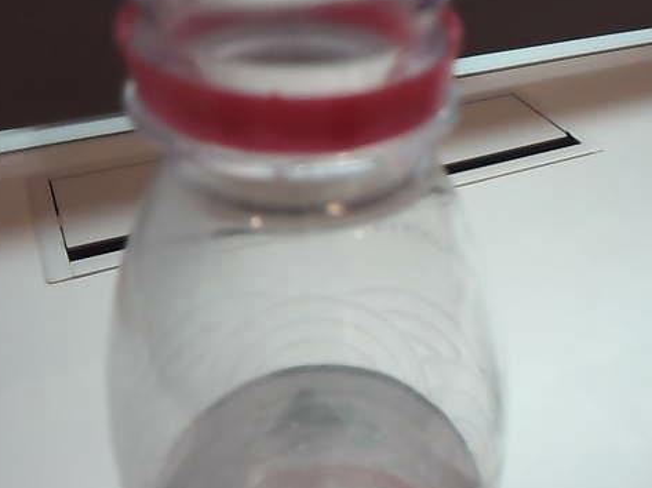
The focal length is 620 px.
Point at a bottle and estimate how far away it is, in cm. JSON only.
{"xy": [308, 397], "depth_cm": 29.9}
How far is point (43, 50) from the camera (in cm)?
40.0
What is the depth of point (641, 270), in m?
0.38
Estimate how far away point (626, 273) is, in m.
0.38
